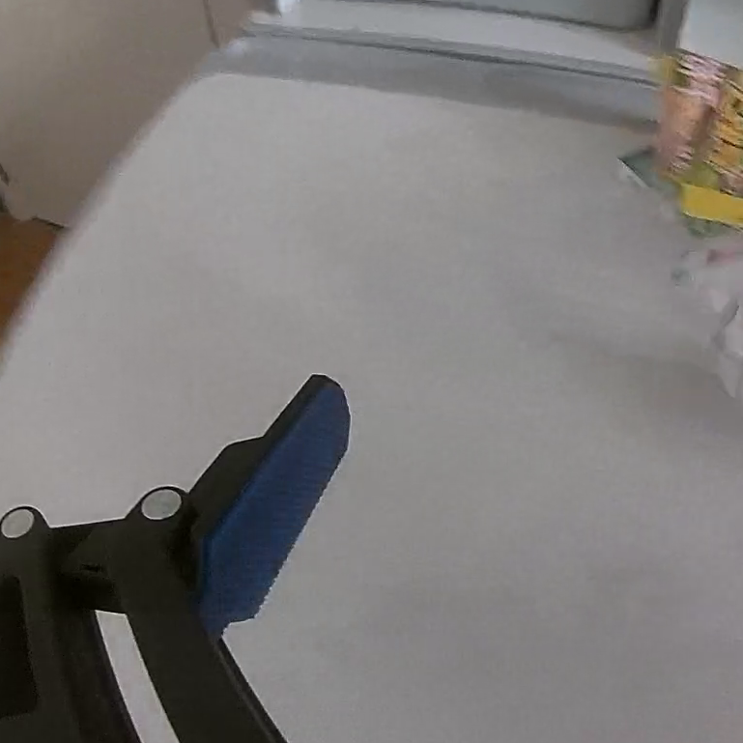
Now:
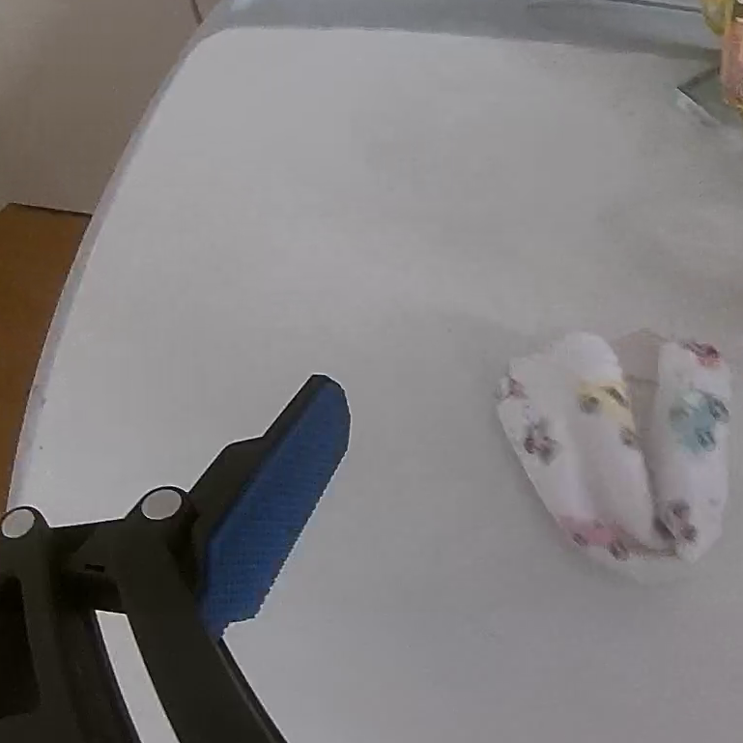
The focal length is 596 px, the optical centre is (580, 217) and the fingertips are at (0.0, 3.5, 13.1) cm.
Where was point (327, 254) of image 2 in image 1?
[278, 291]
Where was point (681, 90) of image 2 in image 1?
[624, 161]
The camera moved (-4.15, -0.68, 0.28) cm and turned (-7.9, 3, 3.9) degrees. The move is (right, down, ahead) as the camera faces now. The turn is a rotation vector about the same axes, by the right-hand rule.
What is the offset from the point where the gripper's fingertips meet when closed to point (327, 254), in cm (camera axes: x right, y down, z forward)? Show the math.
Same point in image 1: (278, 291)
Lens distortion: too large to triangulate
Depth by eye ≈ 21.0 cm
Right of the camera ≈ -9.6 cm
Down from the camera ≈ 1.4 cm
From the fingertips = (right, down, depth) - fingertips = (-9.6, 1.4, 21.0) - (0.0, 3.5, 13.1) = (-9.6, -2.1, 7.9) cm
If I closed now, would that point be between the fingertips? no
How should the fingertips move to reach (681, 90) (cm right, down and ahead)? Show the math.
Same point in image 1: (624, 161)
Lens distortion: small
With the camera's turn undone = (624, 161) rotated by (7.9, -3, -3.9) degrees = (587, 75)
Parallax in x = 587 - 681 = -94 px
Pixels from centre = 587 - 580 = 7 px
Depth = (focal length * move right - pixels from centre * move ahead) / parallax = (596 * (-4.15) - 7 * 0.28) / (-94) = (-2473.4 - 1.96) / (-94) = -2475.36 / (-94) = 26.3 cm
Right of the camera ≈ 4.6 cm
Down from the camera ≈ -5.8 cm
From the fingertips = (right, down, depth) - fingertips = (4.6, -5.8, 26.3) - (0.0, 3.5, 13.1) = (4.6, -9.3, 13.2) cm
If I closed now, would that point be between the fingertips? no
